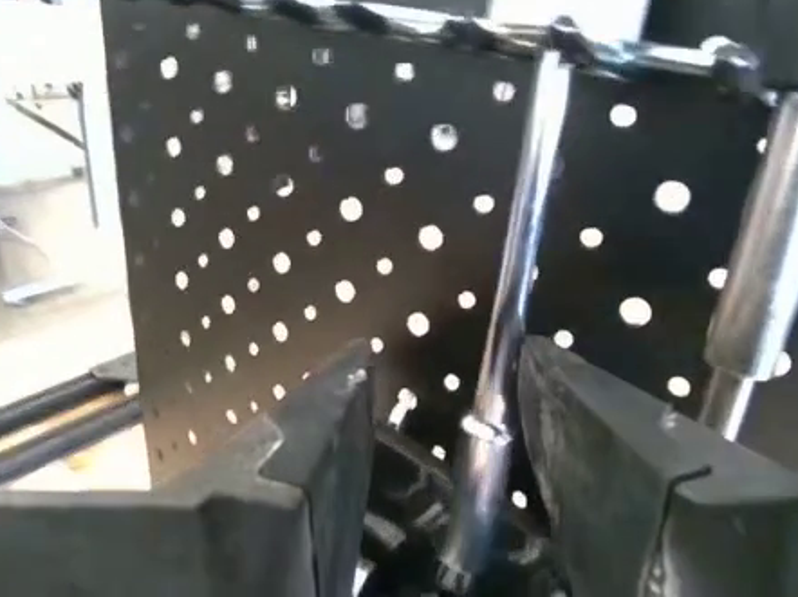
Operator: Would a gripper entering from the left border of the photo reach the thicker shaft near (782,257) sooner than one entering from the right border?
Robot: No
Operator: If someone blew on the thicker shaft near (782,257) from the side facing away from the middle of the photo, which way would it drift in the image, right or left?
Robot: Left
